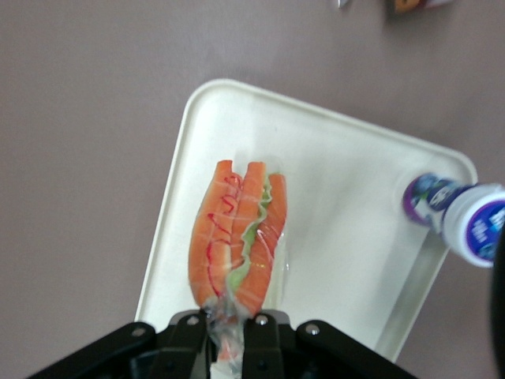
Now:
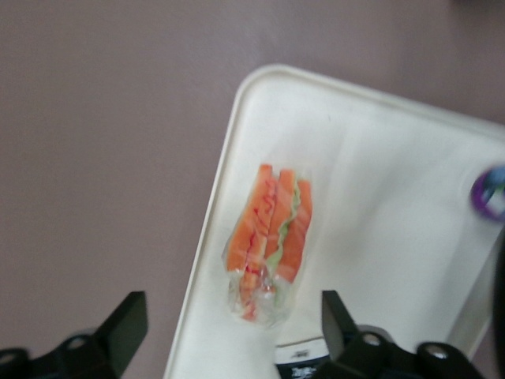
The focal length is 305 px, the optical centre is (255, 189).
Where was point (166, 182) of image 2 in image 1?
[117, 191]
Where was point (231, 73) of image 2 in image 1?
[180, 84]
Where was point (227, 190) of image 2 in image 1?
[179, 198]
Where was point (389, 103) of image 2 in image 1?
[330, 117]
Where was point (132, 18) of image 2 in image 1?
[77, 25]
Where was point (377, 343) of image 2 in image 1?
on the gripper
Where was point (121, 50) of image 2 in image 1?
[66, 58]
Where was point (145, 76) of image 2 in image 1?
[92, 85]
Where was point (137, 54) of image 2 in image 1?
[83, 62]
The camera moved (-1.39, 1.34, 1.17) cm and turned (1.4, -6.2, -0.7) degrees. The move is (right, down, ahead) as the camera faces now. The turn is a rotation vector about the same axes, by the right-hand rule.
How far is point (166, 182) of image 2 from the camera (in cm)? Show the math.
In image 1: (117, 191)
Lens distortion: small
With the camera's turn undone = (117, 191) rotated by (-1.4, 6.2, 0.7) degrees = (155, 197)
Parallax in y = 197 − 182 = 15 px
Pixels from centre = 197 − 189 = 8 px
Depth = (focal length × move down − pixels from centre × move ahead) ÷ parallax = (305 × 1.34 − 8 × 1.17) ÷ 15 = (408.7 − 9.36) ÷ 15 = 399.34 ÷ 15 = 26.6 cm
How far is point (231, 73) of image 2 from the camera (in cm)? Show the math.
In image 1: (180, 84)
Lens distortion: small
With the camera's turn undone = (180, 84) rotated by (-1.4, 6.2, 0.7) degrees = (216, 94)
Parallax in y = 94 − 73 = 21 px
Pixels from centre = 94 − 189 = -95 px
Depth = (focal length × move down − pixels from centre × move ahead) ÷ parallax = (305 × 1.34 − (-95) × 1.17) ÷ 21 = (408.7 − (-111.15)) ÷ 21 = 519.85 ÷ 21 = 24.8 cm
